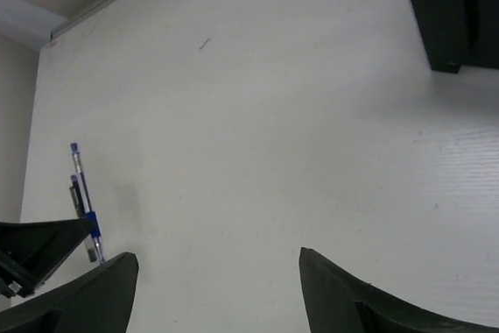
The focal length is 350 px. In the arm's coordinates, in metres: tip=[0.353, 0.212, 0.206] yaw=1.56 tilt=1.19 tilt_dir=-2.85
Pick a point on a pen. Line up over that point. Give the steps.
Pen: pixel (93, 216)
Where the gripper would land: (356, 270)
Offset right in the image ≈ -0.264 m
Offset up in the image ≈ 0.069 m
Image right, in the arm's axes = (cos(yaw), sin(yaw)) = (cos(1.56), sin(1.56)) = (0.011, 1.000)
Image up, in the arm's axes = (-sin(yaw), cos(yaw)) = (-1.000, 0.011)
Move = offset right × image right + offset up × image up = -0.264 × (0.011, 1.000) + 0.069 × (-1.000, 0.011) = (-0.072, -0.263) m
Target = tip + move = (0.353, 0.212) + (-0.072, -0.263) = (0.281, -0.051) m
Distance to move = √((-0.072)² + (-0.263)²) = 0.273 m
Lined up before moving (within 0.02 m)? 0.273 ≥ 0.02, so no
